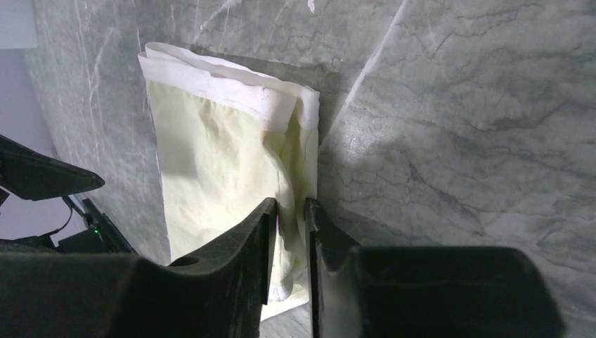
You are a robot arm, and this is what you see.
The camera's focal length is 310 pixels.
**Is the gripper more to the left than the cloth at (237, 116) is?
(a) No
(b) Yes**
(a) No

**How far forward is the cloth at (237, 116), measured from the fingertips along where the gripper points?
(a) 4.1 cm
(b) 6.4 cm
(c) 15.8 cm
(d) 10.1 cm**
(a) 4.1 cm

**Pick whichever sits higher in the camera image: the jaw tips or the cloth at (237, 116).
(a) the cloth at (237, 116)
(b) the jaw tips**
(a) the cloth at (237, 116)

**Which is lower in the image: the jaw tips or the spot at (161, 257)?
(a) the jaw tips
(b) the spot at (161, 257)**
(b) the spot at (161, 257)

